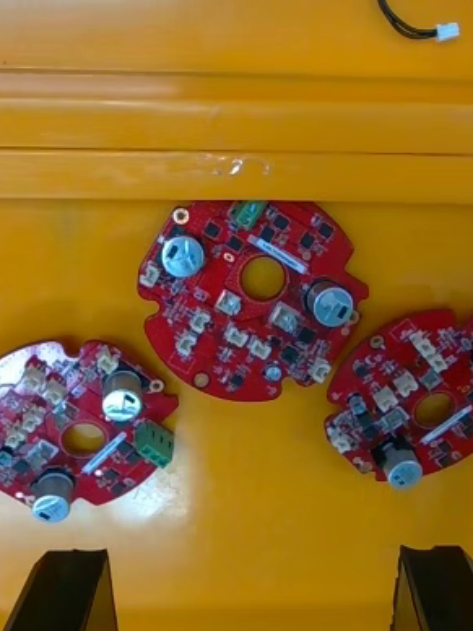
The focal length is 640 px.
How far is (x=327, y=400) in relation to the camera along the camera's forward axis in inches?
11.10

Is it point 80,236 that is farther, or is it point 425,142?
point 80,236

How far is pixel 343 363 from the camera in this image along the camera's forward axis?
273 mm

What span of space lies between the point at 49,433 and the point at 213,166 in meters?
0.156

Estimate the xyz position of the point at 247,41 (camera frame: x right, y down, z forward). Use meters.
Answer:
(0.004, -0.104, 0.234)

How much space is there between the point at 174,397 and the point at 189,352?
0.108 ft

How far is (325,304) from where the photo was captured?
0.832ft

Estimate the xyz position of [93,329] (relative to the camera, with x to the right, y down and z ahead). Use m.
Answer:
(-0.061, 0.006, 0.276)

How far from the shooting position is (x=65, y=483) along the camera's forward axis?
0.963ft

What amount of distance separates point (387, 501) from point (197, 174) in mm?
202

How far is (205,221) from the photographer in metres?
0.256

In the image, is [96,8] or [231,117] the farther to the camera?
[96,8]

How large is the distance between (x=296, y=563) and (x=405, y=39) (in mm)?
251

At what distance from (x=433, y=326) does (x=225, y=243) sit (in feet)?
0.314

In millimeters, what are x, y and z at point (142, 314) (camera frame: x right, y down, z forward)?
(-40, -1, 274)

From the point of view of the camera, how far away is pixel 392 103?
0.604 ft

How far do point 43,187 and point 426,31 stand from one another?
152mm

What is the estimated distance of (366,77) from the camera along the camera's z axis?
240 millimetres

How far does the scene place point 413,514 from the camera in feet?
1.052

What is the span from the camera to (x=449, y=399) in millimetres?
292

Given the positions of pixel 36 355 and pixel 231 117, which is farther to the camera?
pixel 36 355

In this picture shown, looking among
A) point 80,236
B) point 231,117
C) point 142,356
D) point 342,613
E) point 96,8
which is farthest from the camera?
point 342,613

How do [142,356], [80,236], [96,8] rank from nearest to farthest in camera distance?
[96,8], [80,236], [142,356]
